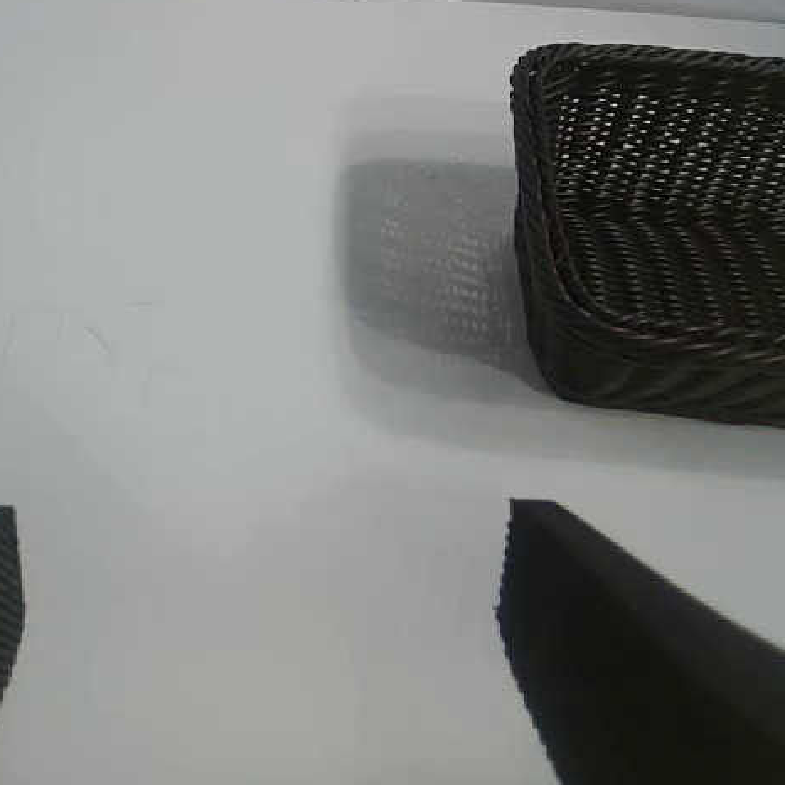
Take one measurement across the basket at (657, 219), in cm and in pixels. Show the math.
True size ~ 18.8 cm
Opposite edges: (655, 48), (655, 411)
Apparent size = 411 - 48 = 363 px
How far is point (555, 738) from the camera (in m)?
0.109
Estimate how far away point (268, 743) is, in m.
0.327
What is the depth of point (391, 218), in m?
0.512
